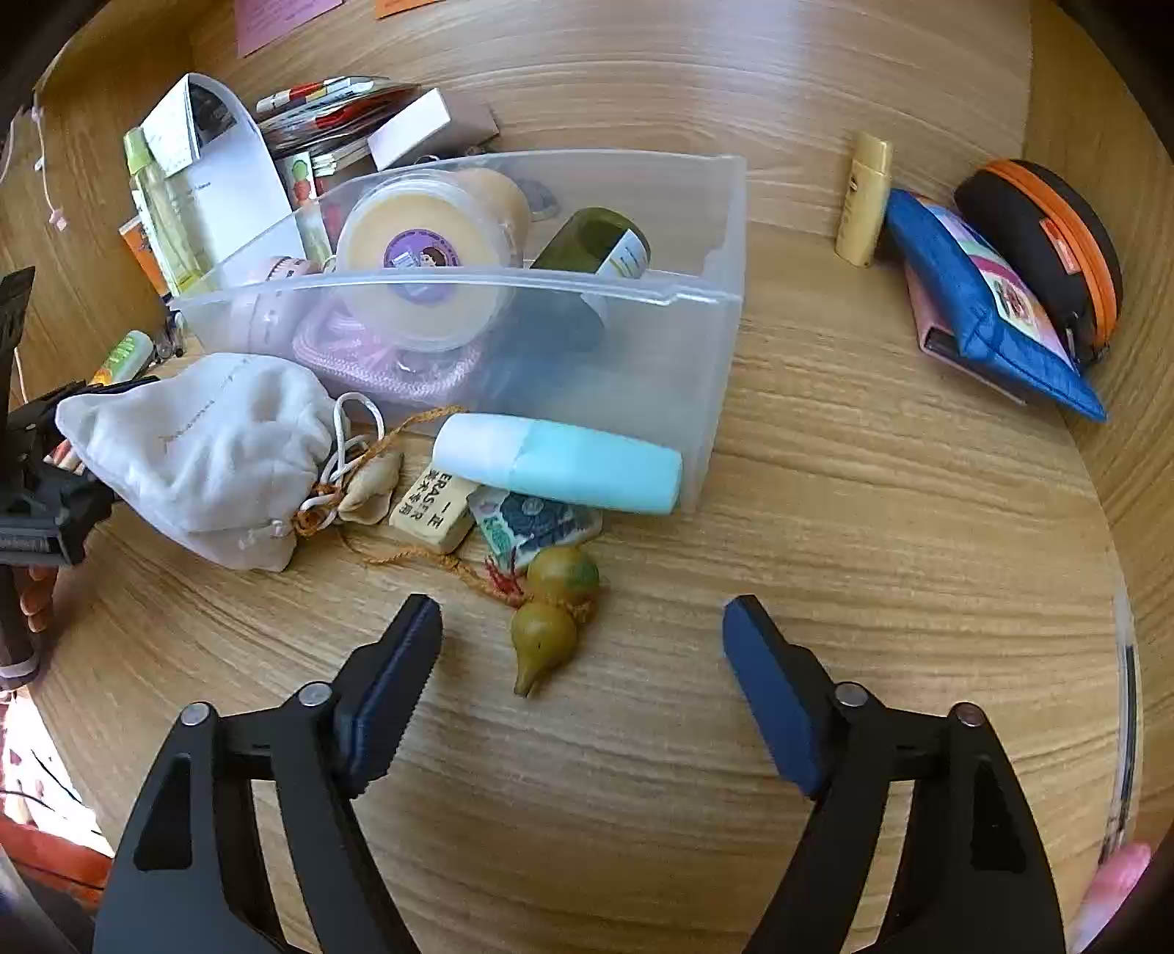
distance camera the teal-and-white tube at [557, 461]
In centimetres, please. About 12.3 centimetres
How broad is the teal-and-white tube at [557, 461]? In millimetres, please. About 22 millimetres
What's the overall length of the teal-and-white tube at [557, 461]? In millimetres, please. About 72 millimetres
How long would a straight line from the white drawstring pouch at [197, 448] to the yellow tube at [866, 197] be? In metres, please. About 0.375 metres
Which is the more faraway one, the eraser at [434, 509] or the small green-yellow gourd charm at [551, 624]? The eraser
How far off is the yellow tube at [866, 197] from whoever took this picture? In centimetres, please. About 21.2 centimetres
